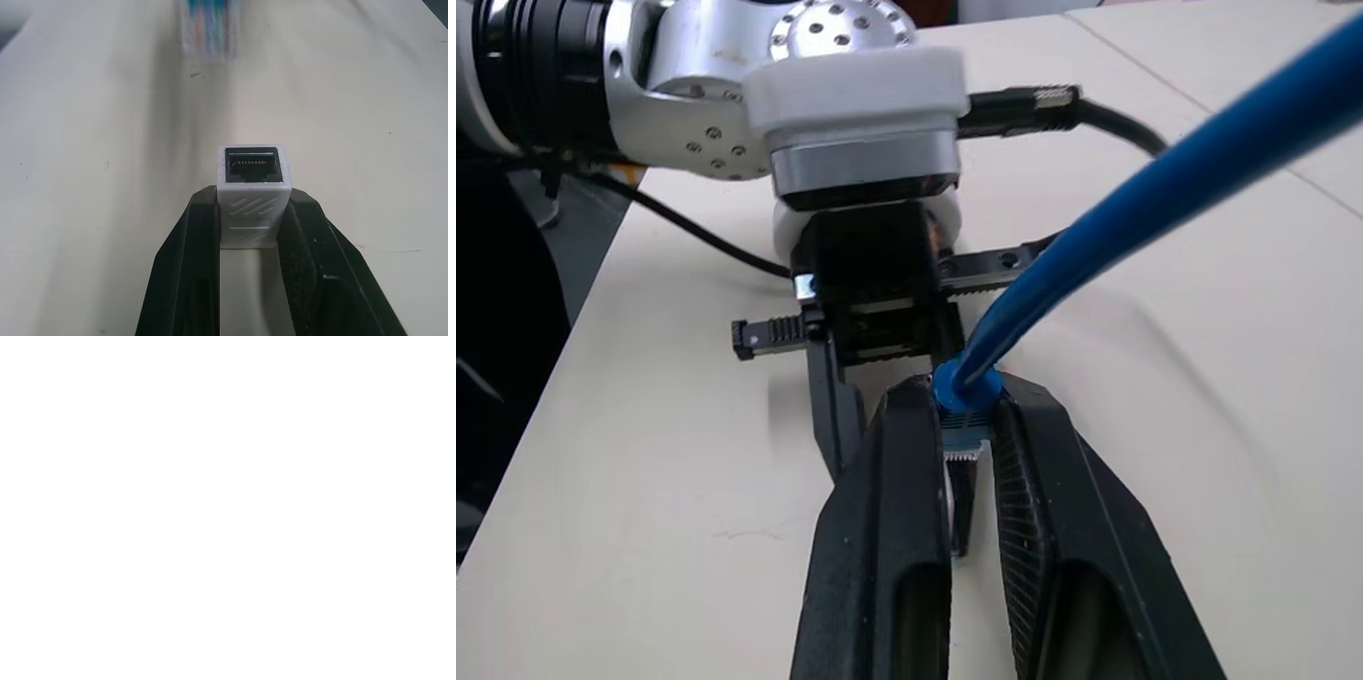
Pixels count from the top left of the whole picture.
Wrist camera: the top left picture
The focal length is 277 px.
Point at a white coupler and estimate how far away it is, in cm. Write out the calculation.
Location: (252, 200)
Edges: (217, 197), (289, 197)
Apparent span = 289 − 217 = 72 px
True span ≈ 2.0 cm
Depth = focal length × true span / apparent span = 277 × 2.0 / 72 = 7.7 cm
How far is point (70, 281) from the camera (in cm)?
9.2
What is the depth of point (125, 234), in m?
0.100
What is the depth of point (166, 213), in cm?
10.5
